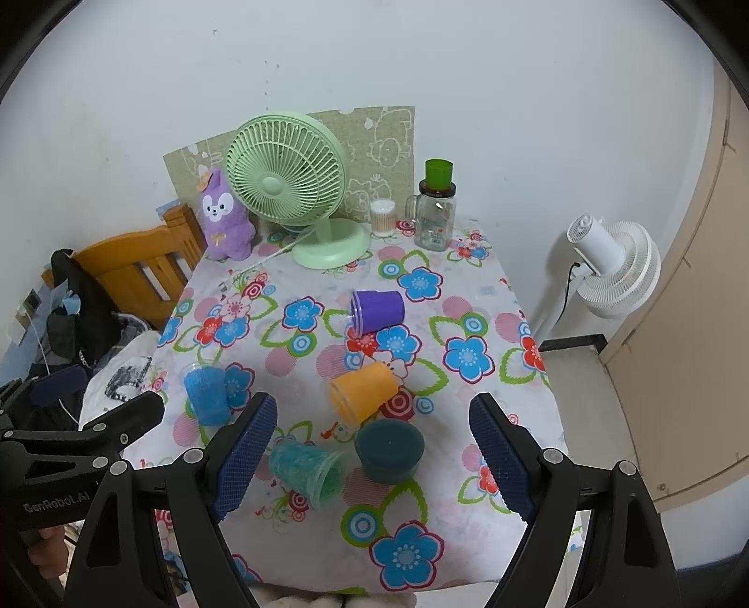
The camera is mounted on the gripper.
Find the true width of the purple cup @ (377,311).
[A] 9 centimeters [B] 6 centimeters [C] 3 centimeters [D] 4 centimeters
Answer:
B
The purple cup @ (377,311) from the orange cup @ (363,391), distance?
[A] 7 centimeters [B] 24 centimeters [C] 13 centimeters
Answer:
C
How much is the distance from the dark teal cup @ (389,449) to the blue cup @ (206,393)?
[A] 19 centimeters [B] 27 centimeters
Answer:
B
